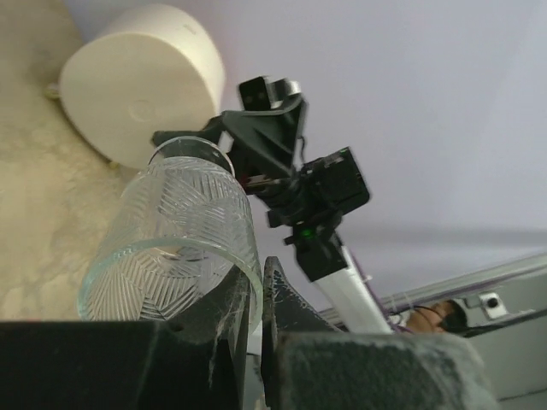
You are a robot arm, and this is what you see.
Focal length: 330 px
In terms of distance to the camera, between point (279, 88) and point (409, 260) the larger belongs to point (409, 260).
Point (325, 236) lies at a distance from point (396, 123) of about 39.6 cm.
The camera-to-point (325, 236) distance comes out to 40.5 cm.
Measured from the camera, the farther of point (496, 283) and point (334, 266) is point (496, 283).
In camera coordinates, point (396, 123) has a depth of 68.4 cm.
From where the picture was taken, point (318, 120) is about 70.1 cm away.
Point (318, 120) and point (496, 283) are 54.5 cm apart.
